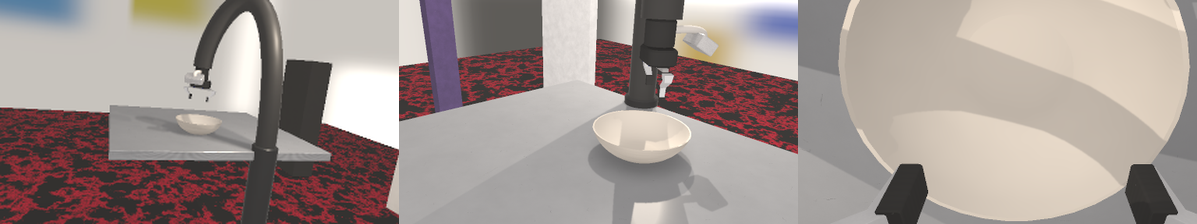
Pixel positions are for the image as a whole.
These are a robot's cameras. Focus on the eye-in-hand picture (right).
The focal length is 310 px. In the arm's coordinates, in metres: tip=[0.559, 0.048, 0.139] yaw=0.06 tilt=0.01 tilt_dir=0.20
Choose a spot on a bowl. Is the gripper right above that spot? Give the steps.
Bowl: at (1014, 60)
Spot straight below the gripper: (1024, 48)
Error right in the picture ≈ -0.008 m
Error up in the picture ≈ -0.009 m
Picture right, in the arm's axes = (cos(yaw), sin(yaw)) = (cos(0.06), sin(0.06)) = (0.998, 0.060)
Picture up, in the arm's axes = (-sin(yaw), cos(yaw)) = (-0.060, 0.998)
Move = error right × picture right + error up × picture up = -0.008 × (0.998, 0.060) + (-0.009) × (-0.060, 0.998) = (-0.007, -0.009) m
Target = tip + move = (0.559, 0.048) + (-0.007, -0.009) = (0.552, 0.039) m
Distance to move = √((-0.007)² + (-0.009)²) = 0.011 m
Lined up (within 0.02 m)? 0.011 < 0.02, so yes
